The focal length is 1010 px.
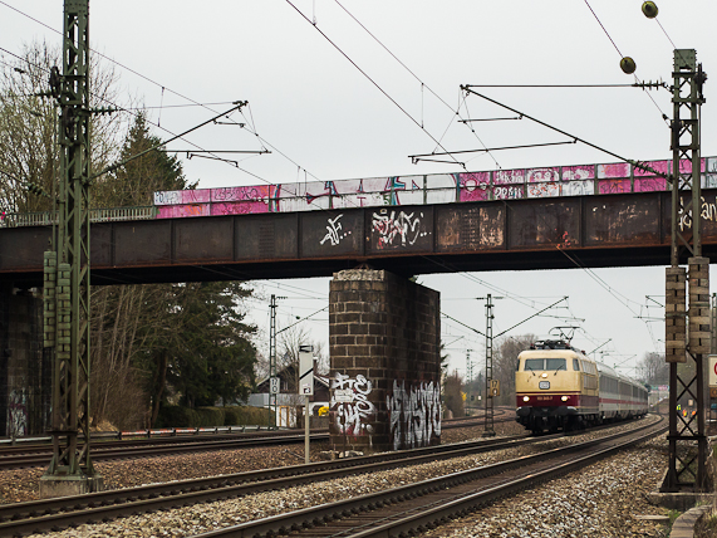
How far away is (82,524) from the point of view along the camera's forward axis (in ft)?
43.5

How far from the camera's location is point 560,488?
18972 mm

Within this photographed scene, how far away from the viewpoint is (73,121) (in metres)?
18.2

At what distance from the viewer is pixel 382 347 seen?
98.7 ft

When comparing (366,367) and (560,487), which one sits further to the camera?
(366,367)

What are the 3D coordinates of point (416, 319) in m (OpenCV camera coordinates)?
(1.95, 1.71, 33.98)

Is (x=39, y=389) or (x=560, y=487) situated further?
(x=39, y=389)

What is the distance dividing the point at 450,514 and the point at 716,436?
3111 cm

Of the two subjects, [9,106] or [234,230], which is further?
[9,106]

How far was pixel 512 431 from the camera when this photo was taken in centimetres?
5323

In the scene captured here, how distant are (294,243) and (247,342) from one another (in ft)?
123

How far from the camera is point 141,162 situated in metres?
49.4

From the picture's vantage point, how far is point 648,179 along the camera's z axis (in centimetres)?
2808

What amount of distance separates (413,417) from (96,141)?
19.4m

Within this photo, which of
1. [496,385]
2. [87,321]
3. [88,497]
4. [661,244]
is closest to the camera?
[88,497]

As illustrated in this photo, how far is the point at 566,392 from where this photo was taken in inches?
1674

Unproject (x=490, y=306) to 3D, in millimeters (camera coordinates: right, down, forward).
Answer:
(6337, 1779, 48295)

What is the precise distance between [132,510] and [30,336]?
1034 inches

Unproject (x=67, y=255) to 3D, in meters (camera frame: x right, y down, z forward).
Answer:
(-5.16, -0.24, 18.26)

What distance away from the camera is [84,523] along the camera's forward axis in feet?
43.9

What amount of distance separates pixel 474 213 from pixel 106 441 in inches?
584

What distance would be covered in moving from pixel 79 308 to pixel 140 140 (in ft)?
137

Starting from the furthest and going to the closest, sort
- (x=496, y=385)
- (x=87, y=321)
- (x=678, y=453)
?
(x=496, y=385)
(x=678, y=453)
(x=87, y=321)
